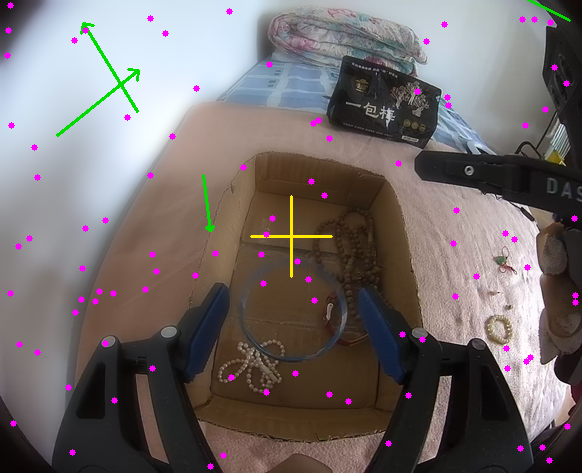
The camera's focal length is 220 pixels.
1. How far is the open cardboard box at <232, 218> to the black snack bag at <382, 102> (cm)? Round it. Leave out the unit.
37
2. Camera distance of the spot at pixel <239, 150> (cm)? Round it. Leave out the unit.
34
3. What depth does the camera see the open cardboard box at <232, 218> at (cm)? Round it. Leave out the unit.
22
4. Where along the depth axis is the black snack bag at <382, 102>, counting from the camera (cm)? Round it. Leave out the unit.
37
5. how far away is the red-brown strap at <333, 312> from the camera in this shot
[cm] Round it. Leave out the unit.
20
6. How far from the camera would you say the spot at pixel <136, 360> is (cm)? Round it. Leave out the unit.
6
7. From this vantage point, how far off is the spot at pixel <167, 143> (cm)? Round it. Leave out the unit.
37
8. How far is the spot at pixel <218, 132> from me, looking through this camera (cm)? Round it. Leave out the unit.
37
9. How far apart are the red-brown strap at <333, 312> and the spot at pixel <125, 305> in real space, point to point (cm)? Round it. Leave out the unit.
22
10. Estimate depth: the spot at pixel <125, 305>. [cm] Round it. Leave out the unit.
18
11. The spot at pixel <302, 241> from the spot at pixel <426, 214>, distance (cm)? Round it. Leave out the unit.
21
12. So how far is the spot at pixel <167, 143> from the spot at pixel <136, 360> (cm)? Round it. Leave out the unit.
43
